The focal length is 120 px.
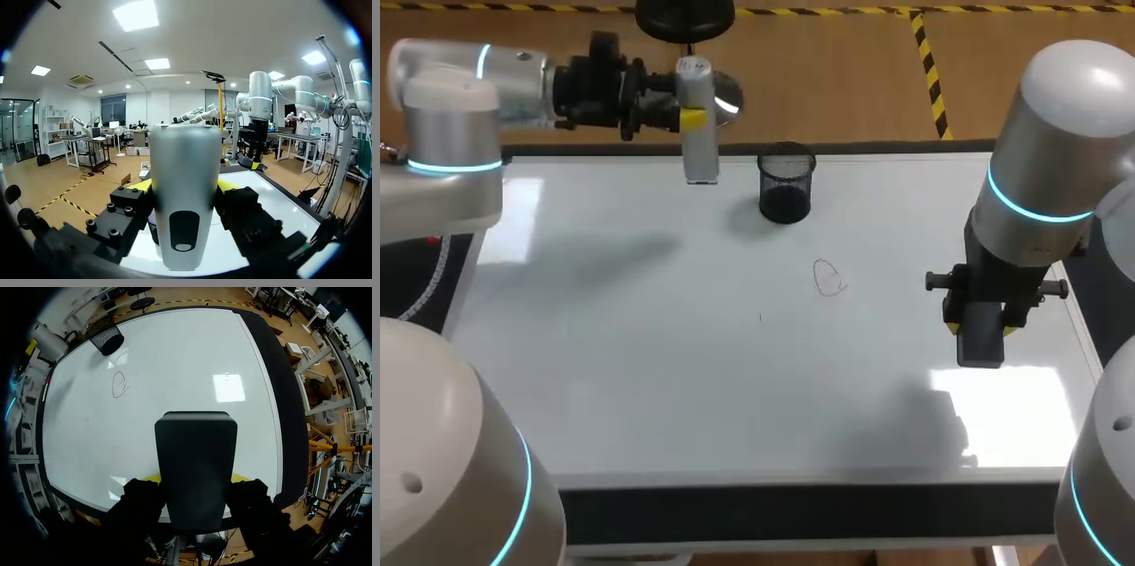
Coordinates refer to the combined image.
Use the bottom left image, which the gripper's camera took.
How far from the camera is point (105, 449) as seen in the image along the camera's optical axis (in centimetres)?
21.6

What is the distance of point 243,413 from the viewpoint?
0.225 m

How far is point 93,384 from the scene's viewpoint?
232mm

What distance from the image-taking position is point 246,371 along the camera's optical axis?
0.772 feet

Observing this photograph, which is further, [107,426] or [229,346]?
[229,346]

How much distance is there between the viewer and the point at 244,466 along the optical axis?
0.215 m

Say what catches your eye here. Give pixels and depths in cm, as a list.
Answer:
- eraser [196, 467]: 7.6 cm
- cup [107, 340]: 23.7 cm

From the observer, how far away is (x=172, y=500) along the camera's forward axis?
83 millimetres

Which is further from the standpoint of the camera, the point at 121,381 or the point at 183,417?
the point at 121,381

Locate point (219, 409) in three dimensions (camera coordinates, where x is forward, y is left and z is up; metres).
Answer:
(0.226, -0.049, 0.031)

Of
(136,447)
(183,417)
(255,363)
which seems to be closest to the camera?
(183,417)

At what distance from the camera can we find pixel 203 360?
0.237 m

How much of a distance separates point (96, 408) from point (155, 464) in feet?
0.656

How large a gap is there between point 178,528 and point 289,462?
10.94 inches

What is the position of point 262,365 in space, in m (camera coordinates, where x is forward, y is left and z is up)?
(0.238, -0.171, 0.150)

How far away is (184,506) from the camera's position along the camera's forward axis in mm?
84

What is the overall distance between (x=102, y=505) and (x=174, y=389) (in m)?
0.346
